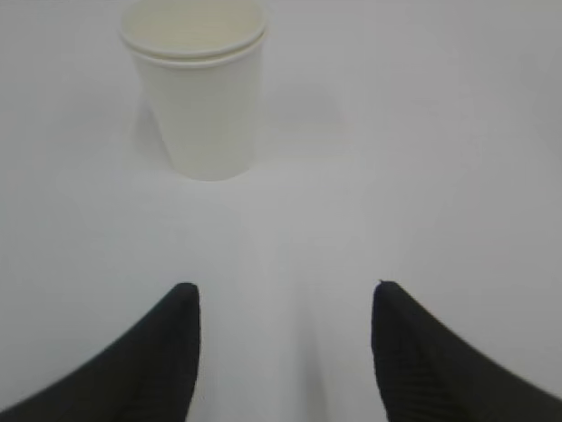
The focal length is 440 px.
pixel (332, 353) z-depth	18.5 centimetres.
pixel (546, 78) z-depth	33.8 centimetres.
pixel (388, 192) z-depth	25.3 centimetres.
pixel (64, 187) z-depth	25.0 centimetres.
